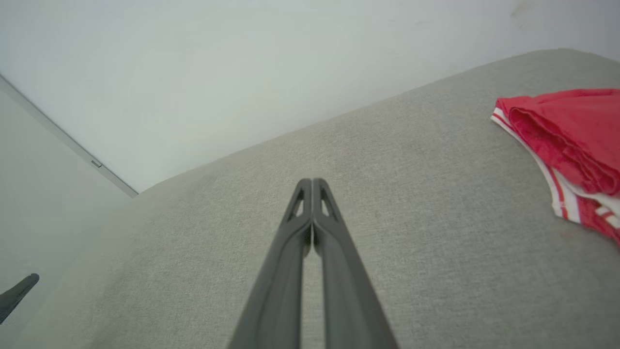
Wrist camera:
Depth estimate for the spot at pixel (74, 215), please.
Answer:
About 33.0 inches.
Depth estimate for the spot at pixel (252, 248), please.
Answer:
About 11.6 inches.
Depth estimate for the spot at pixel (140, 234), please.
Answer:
About 18.1 inches.
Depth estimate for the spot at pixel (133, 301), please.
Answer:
About 12.6 inches.
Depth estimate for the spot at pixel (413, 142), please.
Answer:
About 12.4 inches.
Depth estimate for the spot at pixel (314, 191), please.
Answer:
About 3.7 inches.
